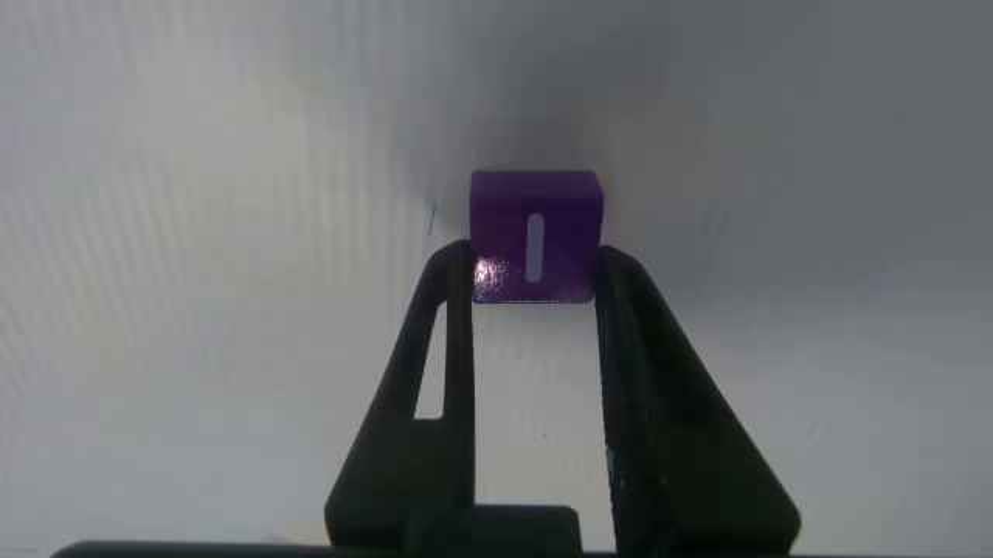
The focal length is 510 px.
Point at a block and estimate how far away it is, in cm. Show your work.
Pixel: (536, 210)
Endpoints: (470, 237), (599, 237)
Span in pixels = 599 - 470 = 129 px
Actual span ≈ 2.9 cm
Distance from the camera = focal length * actual span / span in pixels = 510 * 2.9 / 129 = 11.5 cm
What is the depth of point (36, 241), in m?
0.132
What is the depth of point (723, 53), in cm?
10.8
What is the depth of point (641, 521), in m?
0.073
